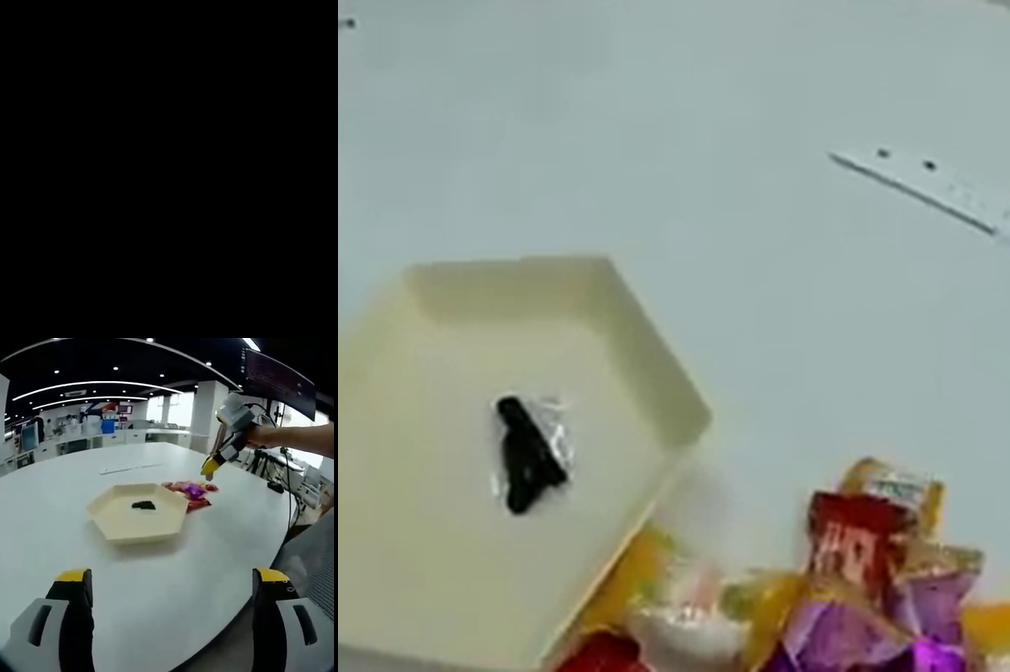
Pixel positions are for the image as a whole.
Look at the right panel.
The spot at (831, 92) — depth? [m] Answer in a sentence.
Answer:
Its depth is about 0.488 metres.
Find out if the tray near (377, 523) is farther than 0.2 metres from the camera
Answer:
yes
Range to the spot at (803, 538)? [m] Tell me briefly.
Answer:
Somewhere near 0.224 metres.
